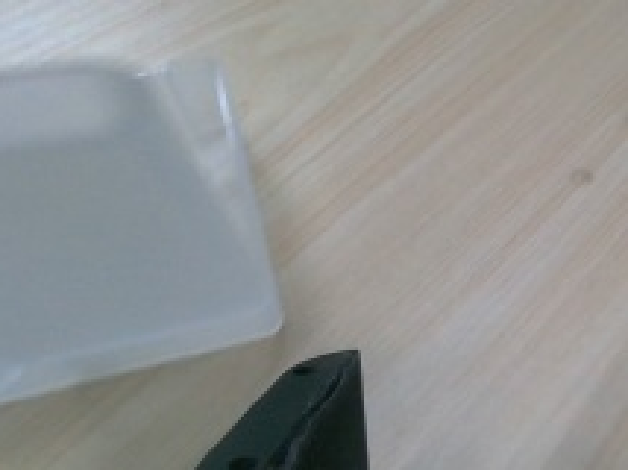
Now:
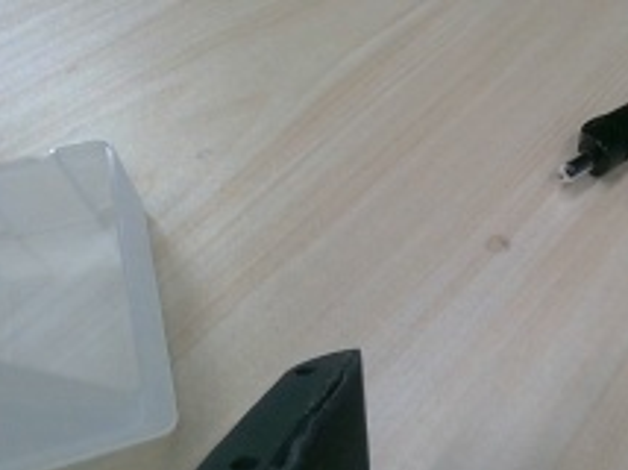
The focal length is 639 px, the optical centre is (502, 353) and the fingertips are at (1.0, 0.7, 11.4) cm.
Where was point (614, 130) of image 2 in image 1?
out of view
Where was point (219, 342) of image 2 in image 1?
[316, 255]
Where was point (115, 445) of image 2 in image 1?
[224, 342]
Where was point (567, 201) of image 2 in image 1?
out of view
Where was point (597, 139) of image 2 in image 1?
out of view
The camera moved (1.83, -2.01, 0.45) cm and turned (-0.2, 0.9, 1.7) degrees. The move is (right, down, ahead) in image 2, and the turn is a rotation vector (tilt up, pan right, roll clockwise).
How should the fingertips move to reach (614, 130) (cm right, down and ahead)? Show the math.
Match in image 1: out of view, so can't triangulate
Estimated depth: about 17.9 cm
Right of the camera = (x - centre x) * depth / focal length = (614 - 502) * 17.9 / 639 = 3.1 cm
Down from the camera = (y - centre y) * depth / focal length = (130 - 353) * 17.9 / 639 = -6.2 cm
From the fingertips = (right, down, depth) - fingertips = (3.1, -6.2, 17.9) - (1.0, 0.7, 11.4) = (2.1, -6.9, 6.5) cm
Between the fingers? no
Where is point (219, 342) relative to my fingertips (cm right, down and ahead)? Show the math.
Match in image 1: (316, 255)
Lens distortion: small
Corrected for the turn = (316, 255) rotated by (0.2, -0.9, -1.7) degrees = (302, 258)
Shift in y = 258 - 342 = -84 px
Pixels from centre = 258 - 353 = -95 px
Depth = (focal length * move down - pixels from centre * move ahead) / shift = (639 * (-2.01) - (-95) * 0.45) / (-84) = (-1284.39 - (-42.75)) / (-84) = -1241.64 / (-84) = 14.8 cm
Right of the camera = (x - centre x) * depth / focal length = (219 - 502) * 14.8 / 639 = -6.6 cm
Down from the camera = (y - centre y) * depth / focal length = (342 - 353) * 14.8 / 639 = -0.3 cm
From the fingertips = (right, down, depth) - fingertips = (-6.6, -0.3, 14.8) - (1.0, 0.7, 11.4) = (-7.6, -1.0, 3.4) cm
Between the fingers? no
